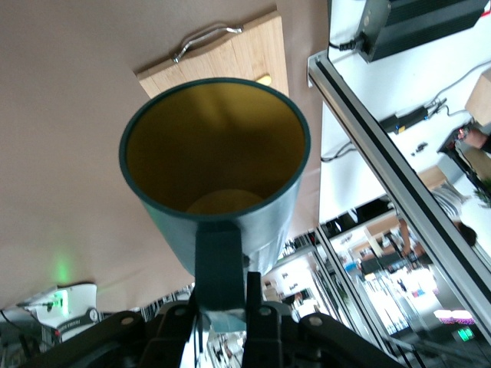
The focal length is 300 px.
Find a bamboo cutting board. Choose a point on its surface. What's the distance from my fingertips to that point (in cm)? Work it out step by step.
Where the fingertips would meet: pixel (229, 299), depth: about 16.4 cm
Bamboo cutting board: pixel (251, 54), depth: about 48.5 cm
Ahead = object depth - fingertip depth = 48.5 - 16.4 = 32.1 cm
Right of the fingertips: about 1.6 cm
Down from the fingertips: about -28.1 cm
Straight-line distance = sqrt(ahead^2 + right^2 + down^2) = sqrt(32.1^2 + 1.6^2 + (-28.1)^2) = 42.7 cm
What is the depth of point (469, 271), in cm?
38.5
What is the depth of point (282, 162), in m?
0.17
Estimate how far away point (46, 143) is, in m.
0.50
